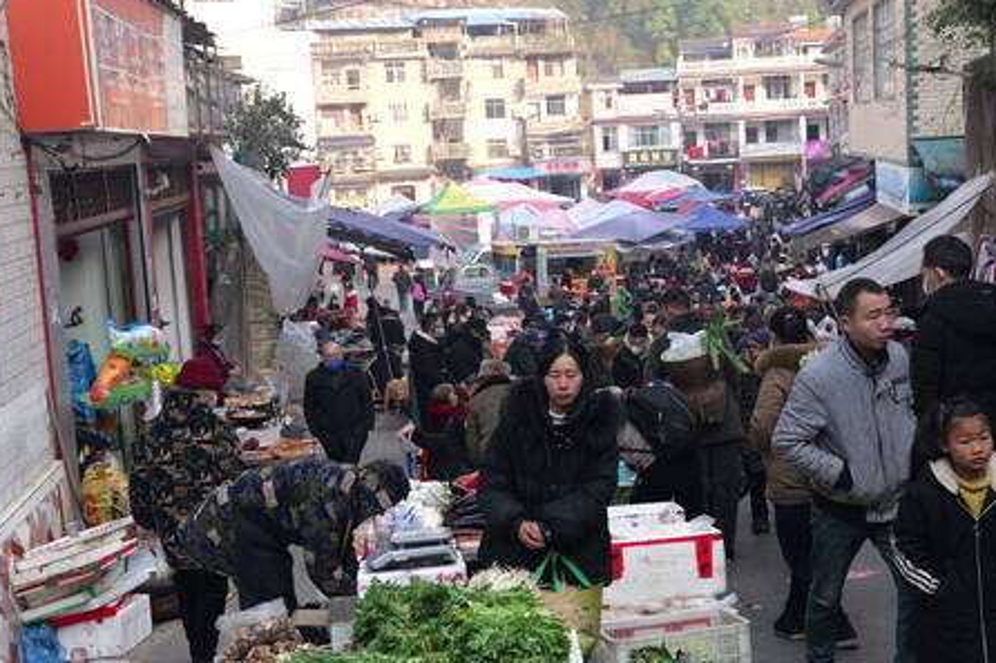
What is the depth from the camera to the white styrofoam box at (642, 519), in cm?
626.6
